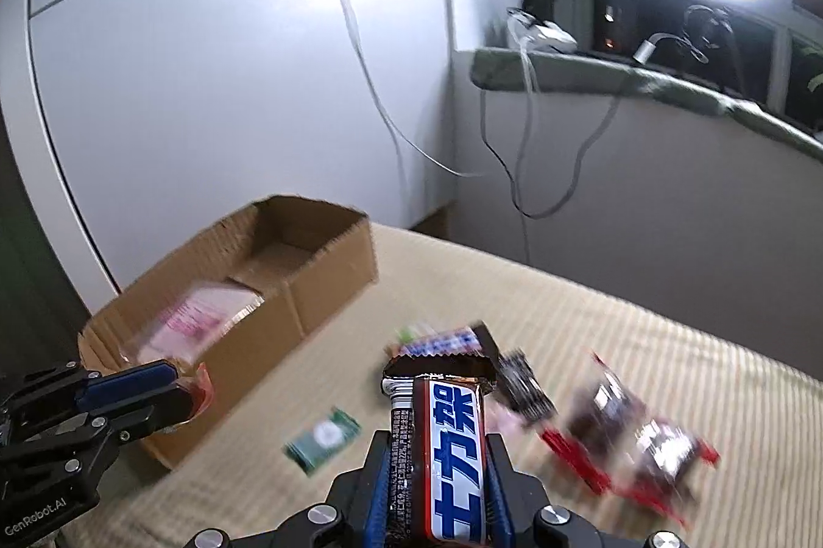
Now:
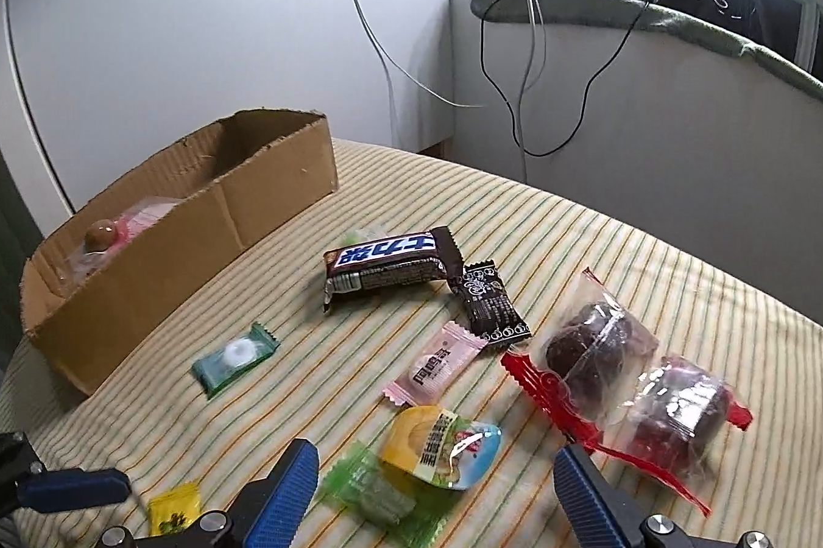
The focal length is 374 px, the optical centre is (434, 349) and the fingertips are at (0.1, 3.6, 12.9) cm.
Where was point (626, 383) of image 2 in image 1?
[626, 441]
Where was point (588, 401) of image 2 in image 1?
[600, 457]
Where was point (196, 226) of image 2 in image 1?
[268, 321]
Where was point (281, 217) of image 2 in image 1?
[331, 307]
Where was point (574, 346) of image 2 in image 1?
[588, 418]
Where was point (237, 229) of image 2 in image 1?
[300, 323]
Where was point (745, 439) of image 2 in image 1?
[718, 471]
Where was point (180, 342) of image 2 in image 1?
[264, 424]
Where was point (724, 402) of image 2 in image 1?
[696, 446]
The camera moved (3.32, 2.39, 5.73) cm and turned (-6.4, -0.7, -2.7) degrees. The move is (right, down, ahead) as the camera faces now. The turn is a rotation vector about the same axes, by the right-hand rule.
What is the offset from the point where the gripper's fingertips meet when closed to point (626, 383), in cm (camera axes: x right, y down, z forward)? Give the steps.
Same point in image 1: (626, 441)
Lens distortion: too large to triangulate
Depth ≈ 13.8 cm
Right of the camera ≈ 7.9 cm
Down from the camera ≈ 1.4 cm
Offset = (right, down, depth) - fingertips = (7.9, 1.4, 13.8) - (0.1, 3.6, 12.9) = (7.8, -2.2, 0.9) cm
Would the fingertips close on that exact spot? no
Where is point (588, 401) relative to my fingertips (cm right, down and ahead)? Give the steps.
Same point in image 1: (600, 457)
Lens distortion: too large to triangulate
Depth ≈ 13.5 cm
Right of the camera ≈ 5.9 cm
Down from the camera ≈ 2.0 cm
Offset = (right, down, depth) - fingertips = (5.9, 2.0, 13.5) - (0.1, 3.6, 12.9) = (5.8, -1.6, 0.6) cm
Would the fingertips close on that exact spot? no
